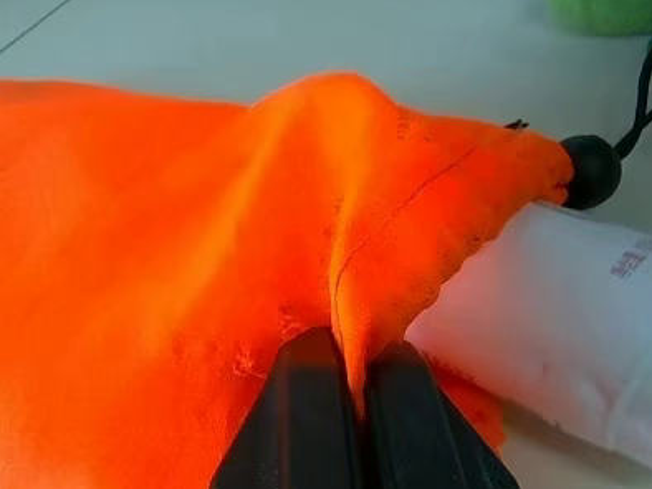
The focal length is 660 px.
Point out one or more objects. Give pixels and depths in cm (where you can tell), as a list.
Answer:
- tube (609, 349): 11.0 cm
- pouch (78, 286): 12.1 cm
- black cord (649, 66)

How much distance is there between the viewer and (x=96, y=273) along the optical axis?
123mm

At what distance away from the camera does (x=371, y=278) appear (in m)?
0.09

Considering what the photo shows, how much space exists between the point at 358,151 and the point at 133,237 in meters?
0.05

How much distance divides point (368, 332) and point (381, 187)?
0.086 ft

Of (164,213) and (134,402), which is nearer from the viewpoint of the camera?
(134,402)

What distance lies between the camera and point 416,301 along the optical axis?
0.303 feet

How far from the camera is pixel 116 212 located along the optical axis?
0.448 ft

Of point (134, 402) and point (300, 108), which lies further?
point (300, 108)

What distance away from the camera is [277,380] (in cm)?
7.6

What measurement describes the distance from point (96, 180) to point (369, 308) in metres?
0.09

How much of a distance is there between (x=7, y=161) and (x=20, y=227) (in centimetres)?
2.5

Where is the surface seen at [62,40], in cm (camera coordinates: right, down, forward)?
(-11.3, -8.8, 28.0)

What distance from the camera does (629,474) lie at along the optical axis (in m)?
0.12

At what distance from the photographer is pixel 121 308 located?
11.3 centimetres

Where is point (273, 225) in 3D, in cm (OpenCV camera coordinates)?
(-0.9, -0.3, 10.9)

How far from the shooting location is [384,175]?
4.03 inches
